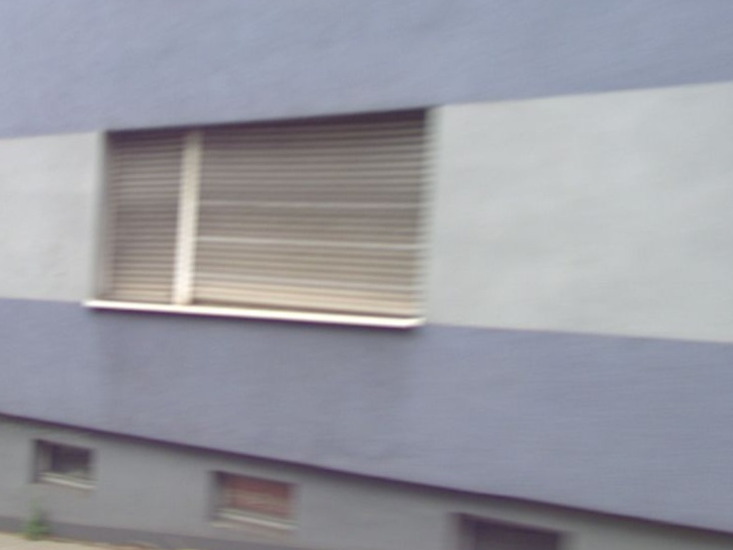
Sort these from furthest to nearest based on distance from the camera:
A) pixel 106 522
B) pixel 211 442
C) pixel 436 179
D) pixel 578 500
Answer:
pixel 106 522
pixel 211 442
pixel 436 179
pixel 578 500

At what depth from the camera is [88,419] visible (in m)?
8.13

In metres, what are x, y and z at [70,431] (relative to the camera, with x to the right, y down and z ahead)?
(-2.53, 1.29, 8.33)

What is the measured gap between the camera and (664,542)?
6221 millimetres

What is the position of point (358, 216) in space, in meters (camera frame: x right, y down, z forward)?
(-0.08, -0.40, 7.41)

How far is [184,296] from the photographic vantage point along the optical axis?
7997 mm

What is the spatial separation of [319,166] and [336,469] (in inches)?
85.2

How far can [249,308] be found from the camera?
777 cm

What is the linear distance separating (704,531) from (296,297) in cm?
306

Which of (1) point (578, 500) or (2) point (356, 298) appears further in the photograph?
(2) point (356, 298)

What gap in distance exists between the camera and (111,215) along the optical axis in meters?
8.43

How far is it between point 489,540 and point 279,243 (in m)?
2.57

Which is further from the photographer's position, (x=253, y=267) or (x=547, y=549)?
(x=253, y=267)

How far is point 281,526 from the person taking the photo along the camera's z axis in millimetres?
7489

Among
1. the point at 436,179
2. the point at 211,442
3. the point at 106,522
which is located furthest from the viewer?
the point at 106,522

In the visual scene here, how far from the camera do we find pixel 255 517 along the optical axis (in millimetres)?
7618

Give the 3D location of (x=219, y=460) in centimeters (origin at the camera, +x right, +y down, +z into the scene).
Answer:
(-112, 138, 763)

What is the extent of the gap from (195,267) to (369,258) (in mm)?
1526

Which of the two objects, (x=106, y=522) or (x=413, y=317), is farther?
(x=106, y=522)

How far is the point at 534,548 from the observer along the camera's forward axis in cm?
667

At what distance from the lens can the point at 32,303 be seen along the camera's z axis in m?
8.53

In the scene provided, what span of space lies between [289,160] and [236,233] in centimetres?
69

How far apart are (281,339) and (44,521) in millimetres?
2884
